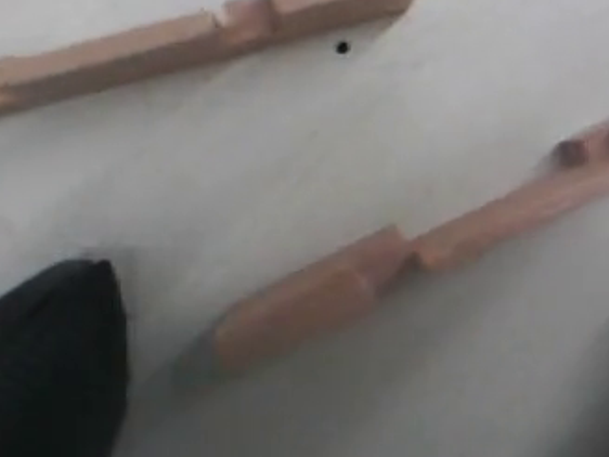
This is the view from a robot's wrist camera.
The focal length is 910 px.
### So how far away from us is the spot at 543,26 in this picture?
0.124 m

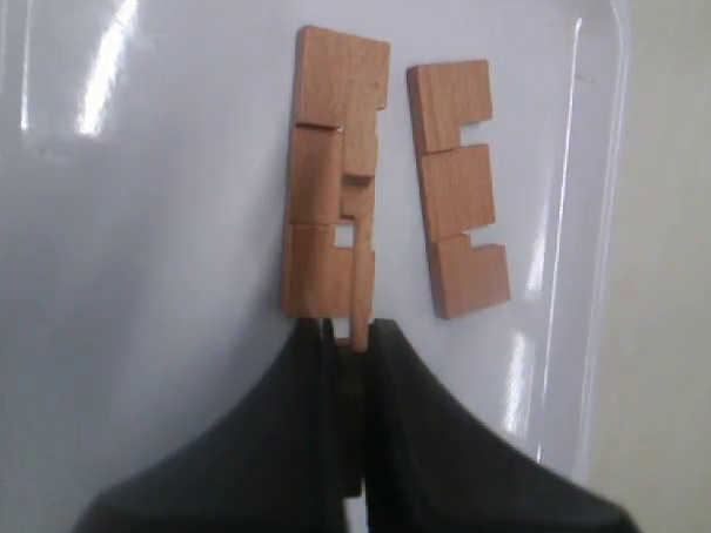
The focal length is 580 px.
### So how far away from us is the spot at 49,287 in this picture?
0.129 m

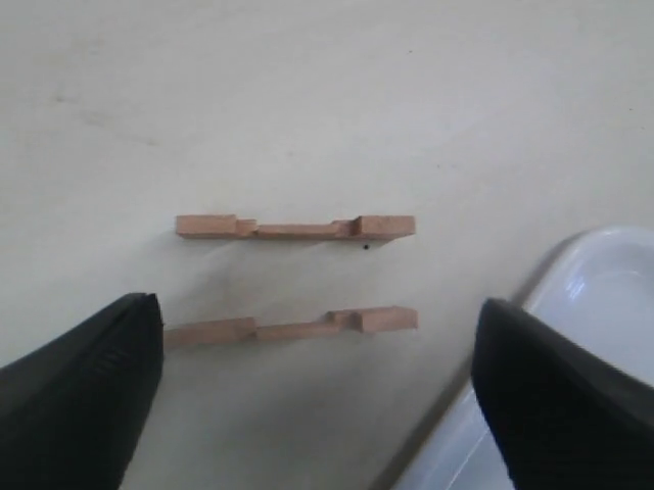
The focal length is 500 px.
### So how far away from us is the spot at 388,310 in this picture?
0.175 m

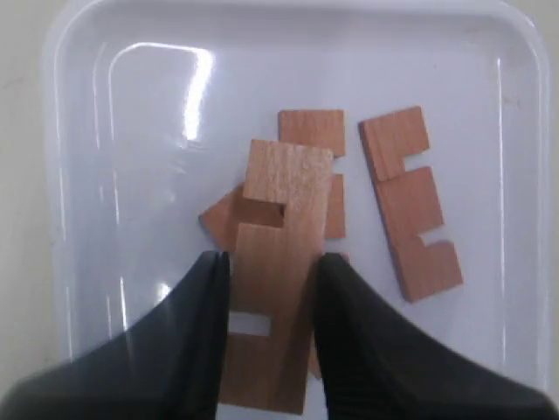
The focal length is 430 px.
### So how far away from us is the spot at 86,28 in this picture?
0.149 m

